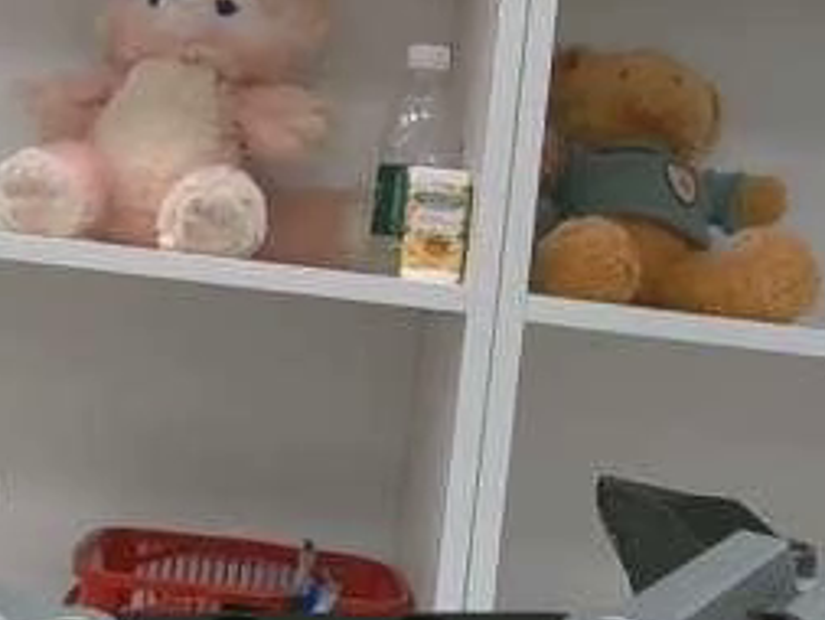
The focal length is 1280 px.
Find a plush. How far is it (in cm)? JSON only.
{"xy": [154, 151], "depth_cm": 95.1}
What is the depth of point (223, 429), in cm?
108.0
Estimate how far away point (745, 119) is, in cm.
109.2
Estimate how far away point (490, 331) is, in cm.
84.8
